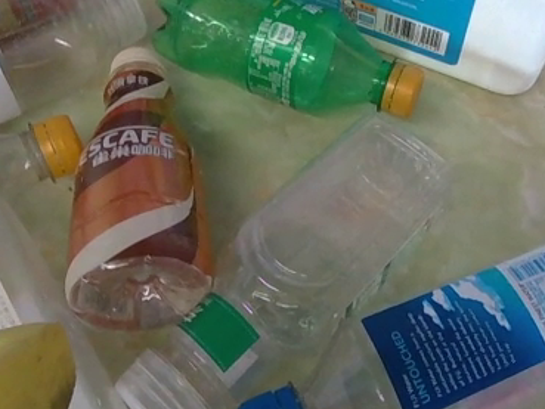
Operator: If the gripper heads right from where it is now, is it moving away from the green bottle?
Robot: Yes.
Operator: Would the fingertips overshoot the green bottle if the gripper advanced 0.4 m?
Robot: Yes.
